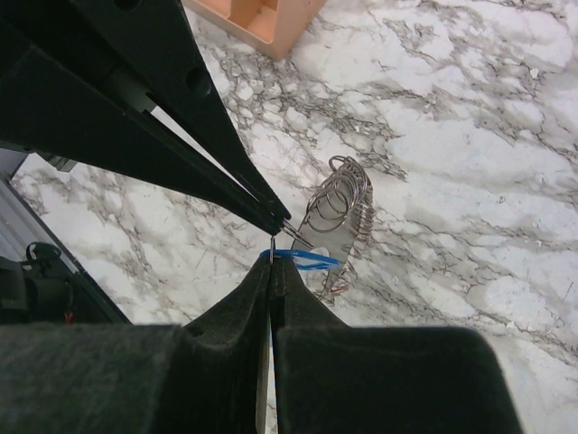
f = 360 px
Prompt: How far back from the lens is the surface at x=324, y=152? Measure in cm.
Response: Around 45.7 cm

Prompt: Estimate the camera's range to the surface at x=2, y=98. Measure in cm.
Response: Around 7.3 cm

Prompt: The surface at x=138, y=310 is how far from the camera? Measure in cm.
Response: Around 50.1 cm

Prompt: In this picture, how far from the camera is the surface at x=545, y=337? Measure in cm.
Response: Around 35.6 cm

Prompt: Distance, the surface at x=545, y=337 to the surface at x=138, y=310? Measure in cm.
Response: Around 49.6 cm

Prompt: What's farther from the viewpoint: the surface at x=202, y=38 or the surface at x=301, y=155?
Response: The surface at x=202, y=38

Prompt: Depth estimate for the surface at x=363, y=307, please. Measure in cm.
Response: Around 41.3 cm

